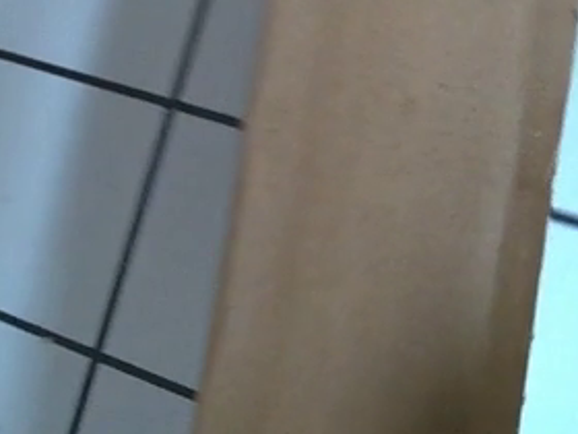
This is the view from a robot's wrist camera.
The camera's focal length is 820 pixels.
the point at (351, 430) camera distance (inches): 5.5
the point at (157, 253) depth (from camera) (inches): 12.2
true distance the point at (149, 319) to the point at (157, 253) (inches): 1.0
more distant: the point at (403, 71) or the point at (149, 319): point at (149, 319)
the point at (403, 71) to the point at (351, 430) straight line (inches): 2.3
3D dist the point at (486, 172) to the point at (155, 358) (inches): 7.9
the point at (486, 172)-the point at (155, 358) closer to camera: point at (486, 172)
